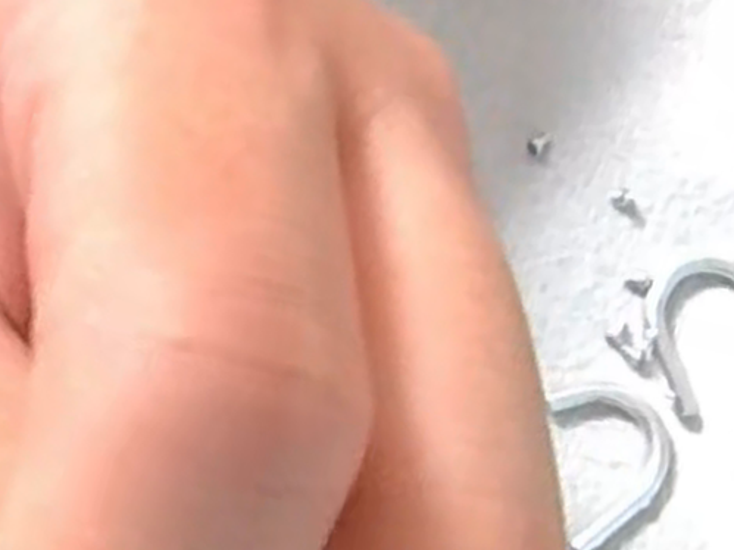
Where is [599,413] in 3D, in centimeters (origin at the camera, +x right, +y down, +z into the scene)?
(6.5, 3.9, 32.4)

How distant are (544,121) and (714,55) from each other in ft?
0.177

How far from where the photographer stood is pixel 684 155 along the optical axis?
13.17 inches

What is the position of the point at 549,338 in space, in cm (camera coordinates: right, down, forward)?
(5.1, 1.8, 32.7)

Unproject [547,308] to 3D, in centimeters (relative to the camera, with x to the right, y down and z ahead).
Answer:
(5.1, 0.9, 32.8)

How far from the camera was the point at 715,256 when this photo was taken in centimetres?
33.1

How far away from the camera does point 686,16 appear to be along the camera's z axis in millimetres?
343

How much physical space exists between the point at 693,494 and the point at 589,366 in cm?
4.4

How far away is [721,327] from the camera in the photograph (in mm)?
328

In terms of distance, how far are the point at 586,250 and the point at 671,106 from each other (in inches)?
1.96

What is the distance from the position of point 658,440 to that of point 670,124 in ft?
0.297

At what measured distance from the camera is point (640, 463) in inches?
12.60

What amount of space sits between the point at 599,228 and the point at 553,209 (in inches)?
0.55

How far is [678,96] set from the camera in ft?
1.111

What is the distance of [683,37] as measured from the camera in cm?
34.3

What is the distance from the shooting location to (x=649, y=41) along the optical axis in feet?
1.120

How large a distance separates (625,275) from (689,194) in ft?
0.098

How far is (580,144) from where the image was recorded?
336mm
